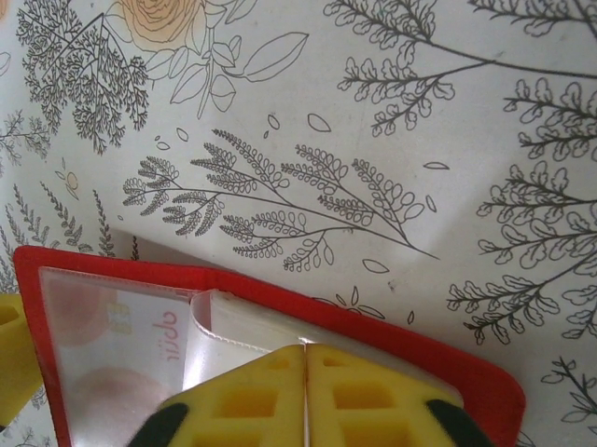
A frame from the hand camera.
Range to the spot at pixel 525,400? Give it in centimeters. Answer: About 7.6 centimeters.
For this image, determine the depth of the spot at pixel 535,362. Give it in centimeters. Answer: About 7.3 centimeters.
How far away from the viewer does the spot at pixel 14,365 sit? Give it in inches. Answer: About 5.8 inches.
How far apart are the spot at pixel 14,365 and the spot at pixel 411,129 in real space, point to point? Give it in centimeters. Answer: About 17.4 centimeters.
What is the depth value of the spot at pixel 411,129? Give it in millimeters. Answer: About 77 millimeters.
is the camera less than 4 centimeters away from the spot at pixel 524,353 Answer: No.
